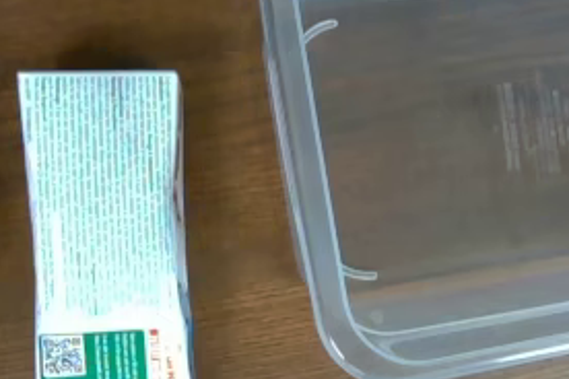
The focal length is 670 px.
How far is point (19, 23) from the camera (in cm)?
24.1
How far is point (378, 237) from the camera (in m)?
0.261
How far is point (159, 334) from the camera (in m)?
0.217
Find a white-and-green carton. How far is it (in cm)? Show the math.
Position in the image: (102, 118)
Opposite edges: (36, 258), (185, 250)
Apparent size = √((185 − 36)² + (258 − 250)²) = 149 px
Real size ≈ 4.6 cm
Distance from the camera = focal length × real size ÷ apparent size = 670 × 4.6 ÷ 149 = 20.7 cm
